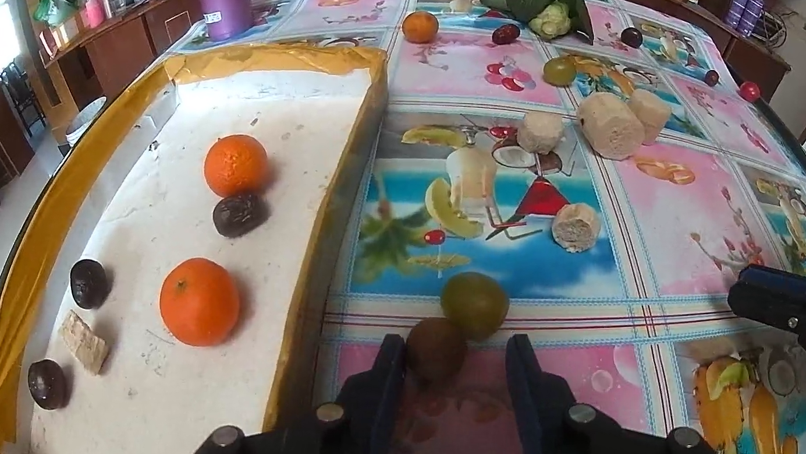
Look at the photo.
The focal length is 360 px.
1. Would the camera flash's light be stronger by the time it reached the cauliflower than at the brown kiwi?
no
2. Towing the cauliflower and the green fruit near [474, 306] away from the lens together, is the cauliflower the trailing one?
no
